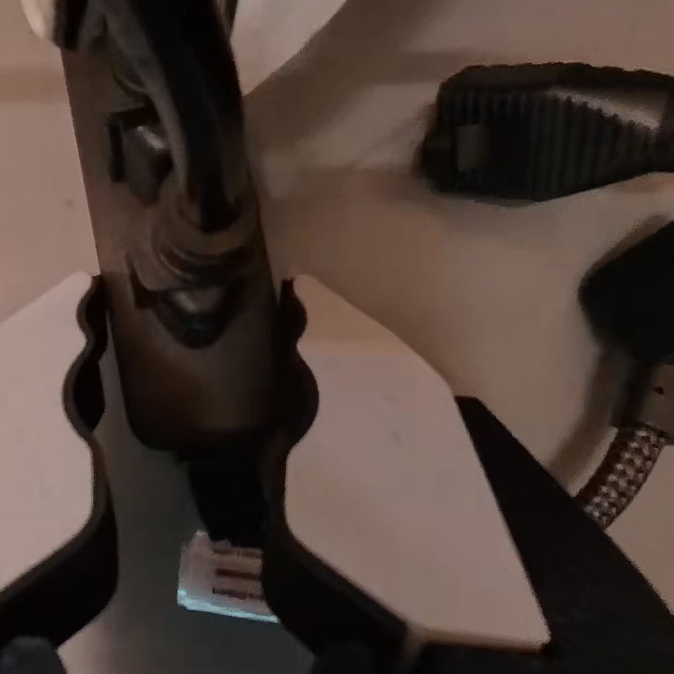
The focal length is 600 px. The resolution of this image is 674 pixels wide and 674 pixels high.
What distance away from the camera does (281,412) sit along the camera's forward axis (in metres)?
0.124

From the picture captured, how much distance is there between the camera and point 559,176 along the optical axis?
0.154 meters

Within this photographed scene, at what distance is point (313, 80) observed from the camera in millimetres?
170

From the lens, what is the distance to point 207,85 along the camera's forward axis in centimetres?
6.3

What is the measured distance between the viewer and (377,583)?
69 millimetres

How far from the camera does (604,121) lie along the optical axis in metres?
0.147

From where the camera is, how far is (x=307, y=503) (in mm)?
77

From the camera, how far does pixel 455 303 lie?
176 millimetres
